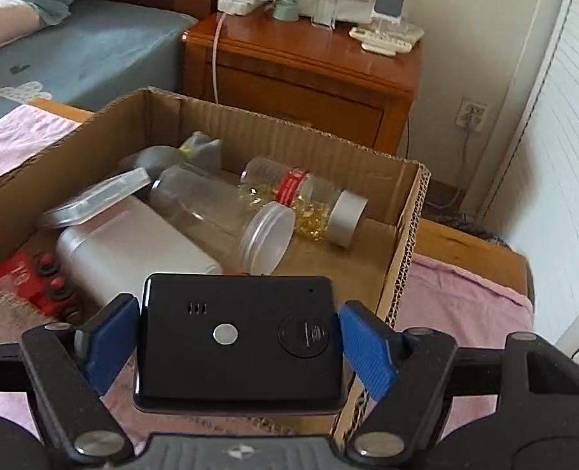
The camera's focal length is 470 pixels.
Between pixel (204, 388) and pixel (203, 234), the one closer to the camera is pixel (204, 388).
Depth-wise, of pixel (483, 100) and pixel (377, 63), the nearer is pixel (377, 63).
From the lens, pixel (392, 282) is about 0.266 metres away.
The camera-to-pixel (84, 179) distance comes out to 0.349 metres.
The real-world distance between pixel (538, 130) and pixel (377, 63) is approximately 0.461 metres.
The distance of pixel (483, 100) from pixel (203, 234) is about 1.132 metres.
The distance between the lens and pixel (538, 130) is 1.021 metres.
